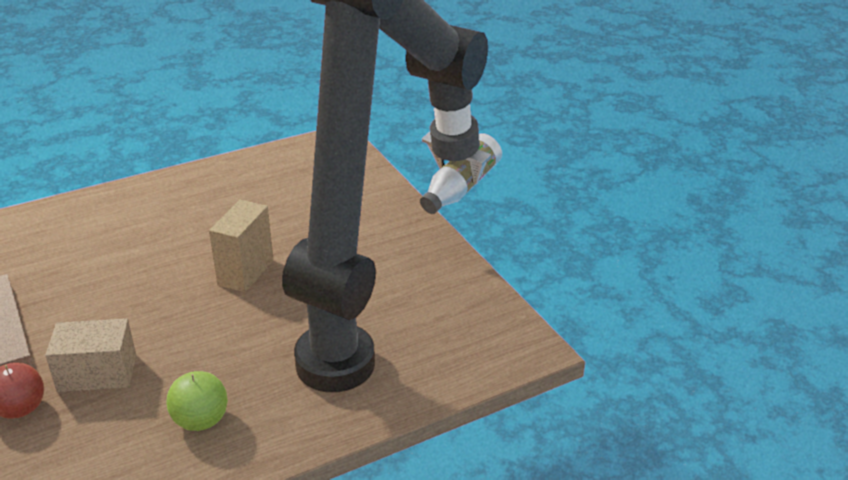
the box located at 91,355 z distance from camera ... 3.6 feet
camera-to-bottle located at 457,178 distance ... 4.3 feet
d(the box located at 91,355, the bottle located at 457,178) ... 1.8 feet
